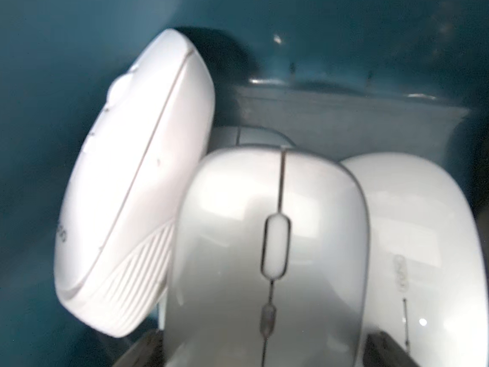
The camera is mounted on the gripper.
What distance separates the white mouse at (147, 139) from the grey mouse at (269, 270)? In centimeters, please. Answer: 5.1 cm or so.
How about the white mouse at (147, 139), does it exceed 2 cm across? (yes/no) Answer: Yes.
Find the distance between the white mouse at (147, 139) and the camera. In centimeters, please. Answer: Roughly 8.2 cm from the viewpoint.
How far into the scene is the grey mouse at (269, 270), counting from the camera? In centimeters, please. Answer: It's 8.7 cm away.
